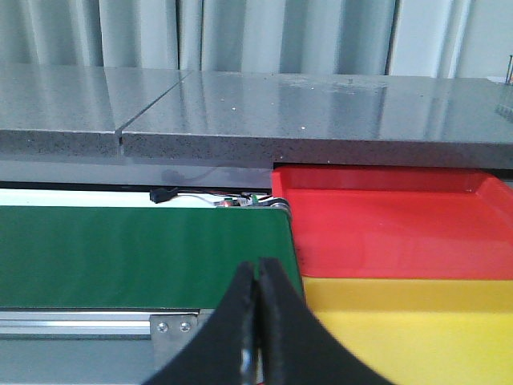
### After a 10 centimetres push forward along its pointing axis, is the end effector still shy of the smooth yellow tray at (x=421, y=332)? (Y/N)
Y

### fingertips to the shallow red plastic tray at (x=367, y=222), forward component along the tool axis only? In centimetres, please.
That'd be 37.4 centimetres.

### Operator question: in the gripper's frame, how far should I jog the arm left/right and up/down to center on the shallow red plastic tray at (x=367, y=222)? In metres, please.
Go 0.144 metres to the right and 0.161 metres down.

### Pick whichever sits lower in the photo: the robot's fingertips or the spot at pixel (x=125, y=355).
The spot at pixel (x=125, y=355) is lower in the photo.

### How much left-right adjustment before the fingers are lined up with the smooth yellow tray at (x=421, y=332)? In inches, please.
5.7 inches to the right.

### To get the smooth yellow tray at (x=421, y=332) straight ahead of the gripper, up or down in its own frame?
To aim directly at the smooth yellow tray at (x=421, y=332), the end effector must shift, in its own frame, down.

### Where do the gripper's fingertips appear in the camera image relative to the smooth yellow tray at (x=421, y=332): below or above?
In the camera image, the gripper's fingertips are above the smooth yellow tray at (x=421, y=332).

